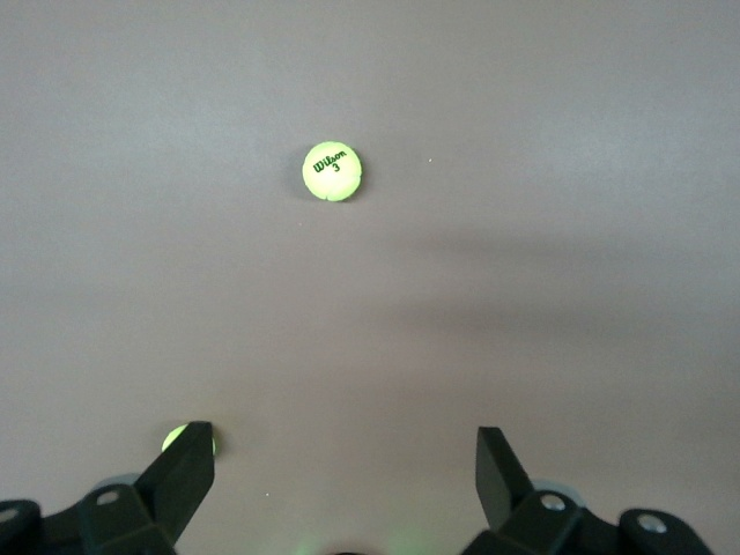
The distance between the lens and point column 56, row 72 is 20.9 inches.
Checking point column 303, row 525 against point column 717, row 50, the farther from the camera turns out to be point column 303, row 525.
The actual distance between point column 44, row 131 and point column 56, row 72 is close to 2.8 inches.
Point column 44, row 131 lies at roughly 21.4 inches from the camera.
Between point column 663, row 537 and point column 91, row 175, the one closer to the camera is point column 663, row 537.
